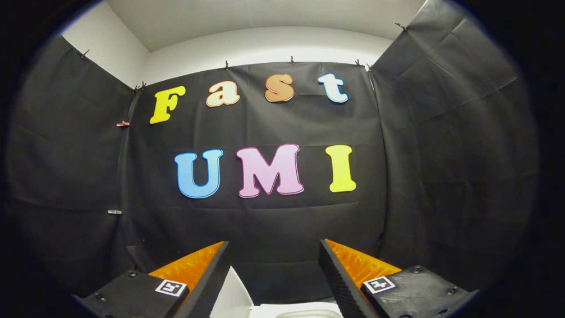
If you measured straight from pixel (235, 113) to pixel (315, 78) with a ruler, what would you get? 675 millimeters.
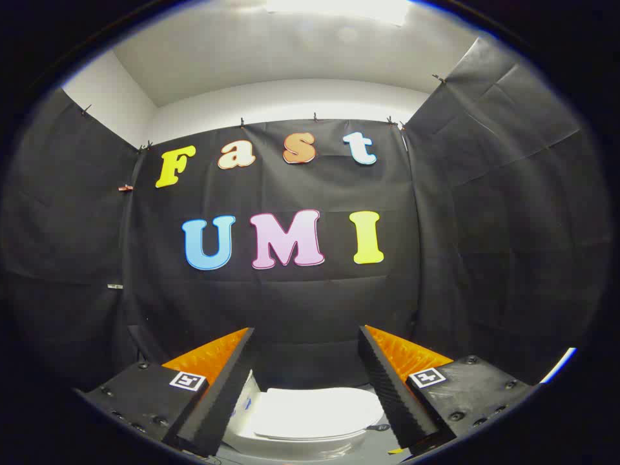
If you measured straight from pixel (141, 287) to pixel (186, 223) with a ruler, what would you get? 559 millimeters.
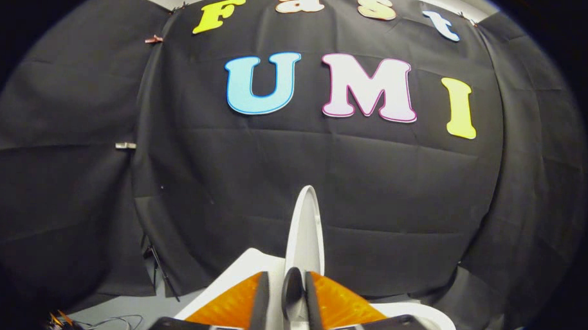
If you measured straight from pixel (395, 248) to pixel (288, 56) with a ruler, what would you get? 988 millimeters.
